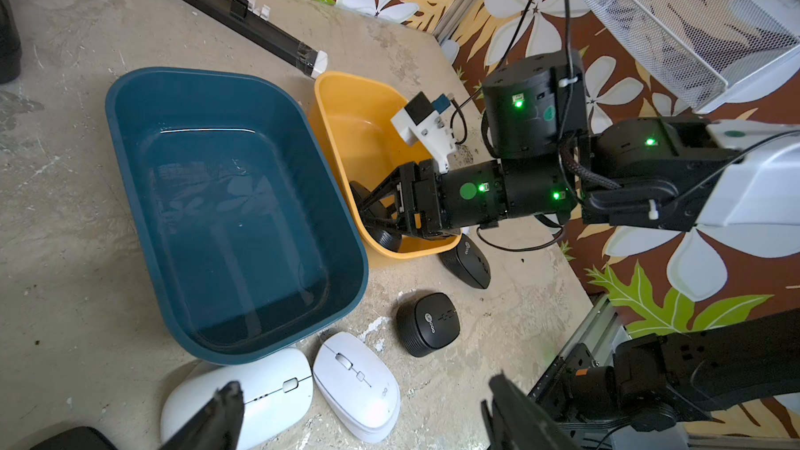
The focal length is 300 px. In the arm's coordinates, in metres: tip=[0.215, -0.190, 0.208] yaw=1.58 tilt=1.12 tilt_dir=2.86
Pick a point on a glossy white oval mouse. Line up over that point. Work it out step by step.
Glossy white oval mouse: pixel (268, 391)
Where the gripper would land: (255, 415)
Offset right in the picture ≈ 0.007 m
Offset up in the picture ≈ 0.015 m
Picture right, in the arm's axes = (cos(yaw), sin(yaw)) = (cos(1.58), sin(1.58)) = (-0.009, 1.000)
Picture up, in the arm's axes = (-sin(yaw), cos(yaw)) = (-1.000, -0.009)
Move = offset right × picture right + offset up × picture up = 0.007 × (-0.009, 1.000) + 0.015 × (-1.000, -0.009) = (-0.015, 0.007) m
Target = tip + move = (0.215, -0.190) + (-0.015, 0.007) = (0.200, -0.183) m
Distance to move = √((-0.015)² + 0.007²) = 0.017 m
Lined up before moving (within 0.02 m)? 0.017 < 0.02, so yes
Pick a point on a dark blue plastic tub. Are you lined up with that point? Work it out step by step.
Dark blue plastic tub: pixel (226, 207)
Where the gripper would land: (255, 415)
Offset right in the picture ≈ -0.058 m
Offset up in the picture ≈ 0.168 m
Picture right, in the arm's axes = (cos(yaw), sin(yaw)) = (cos(1.58), sin(1.58)) = (-0.009, 1.000)
Picture up, in the arm's axes = (-sin(yaw), cos(yaw)) = (-1.000, -0.009)
Move = offset right × picture right + offset up × picture up = -0.058 × (-0.009, 1.000) + 0.168 × (-1.000, -0.009) = (-0.167, -0.060) m
Target = tip + move = (0.215, -0.190) + (-0.167, -0.060) = (0.048, -0.250) m
Distance to move = √((-0.167)² + (-0.060)²) = 0.177 m
Lined up (within 0.02 m)? 0.177 ≥ 0.02, so no
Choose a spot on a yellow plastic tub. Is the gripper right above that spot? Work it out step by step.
Yellow plastic tub: pixel (355, 120)
Where the gripper would land: (255, 415)
Offset right in the picture ≈ 0.076 m
Offset up in the picture ≈ 0.363 m
Picture right, in the arm's axes = (cos(yaw), sin(yaw)) = (cos(1.58), sin(1.58)) = (-0.009, 1.000)
Picture up, in the arm's axes = (-sin(yaw), cos(yaw)) = (-1.000, -0.009)
Move = offset right × picture right + offset up × picture up = 0.076 × (-0.009, 1.000) + 0.363 × (-1.000, -0.009) = (-0.364, 0.073) m
Target = tip + move = (0.215, -0.190) + (-0.364, 0.073) = (-0.149, -0.117) m
Distance to move = √((-0.364)² + 0.073²) = 0.371 m
Lined up (within 0.02 m)? 0.371 ≥ 0.02, so no
